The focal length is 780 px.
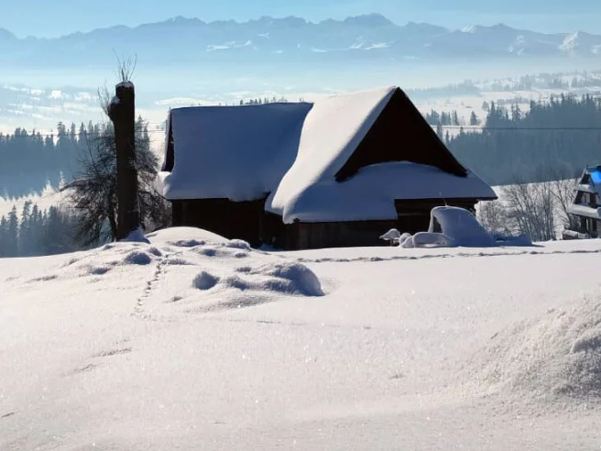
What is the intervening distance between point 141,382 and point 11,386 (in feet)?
3.06

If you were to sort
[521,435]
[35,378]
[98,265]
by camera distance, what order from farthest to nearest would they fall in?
[98,265], [35,378], [521,435]

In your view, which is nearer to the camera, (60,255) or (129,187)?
(60,255)

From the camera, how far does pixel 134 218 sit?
1927cm

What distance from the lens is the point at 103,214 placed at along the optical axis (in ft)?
115

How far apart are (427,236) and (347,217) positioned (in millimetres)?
8746

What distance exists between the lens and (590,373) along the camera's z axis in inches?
154

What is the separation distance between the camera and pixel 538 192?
7937 centimetres

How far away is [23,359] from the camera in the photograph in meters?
5.50

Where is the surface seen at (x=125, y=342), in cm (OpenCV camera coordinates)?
(-129, 86, 575)

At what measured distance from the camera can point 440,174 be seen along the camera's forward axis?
2454 centimetres

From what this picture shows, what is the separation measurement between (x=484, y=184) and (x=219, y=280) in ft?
59.1

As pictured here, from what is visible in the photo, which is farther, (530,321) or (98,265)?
(98,265)

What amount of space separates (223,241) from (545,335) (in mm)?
8769

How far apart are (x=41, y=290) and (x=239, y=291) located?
2.92 metres

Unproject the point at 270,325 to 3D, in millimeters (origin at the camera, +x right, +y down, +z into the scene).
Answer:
(-232, 781, 6094)

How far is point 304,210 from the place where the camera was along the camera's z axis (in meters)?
22.2

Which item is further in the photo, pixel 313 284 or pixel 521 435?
pixel 313 284

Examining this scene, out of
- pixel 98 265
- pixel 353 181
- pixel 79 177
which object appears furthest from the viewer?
pixel 79 177

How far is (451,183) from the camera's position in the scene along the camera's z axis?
2412cm

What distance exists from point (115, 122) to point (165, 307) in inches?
510

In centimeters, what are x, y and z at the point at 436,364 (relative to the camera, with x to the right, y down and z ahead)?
(83, 85, 481)

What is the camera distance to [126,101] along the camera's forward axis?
19.3 meters
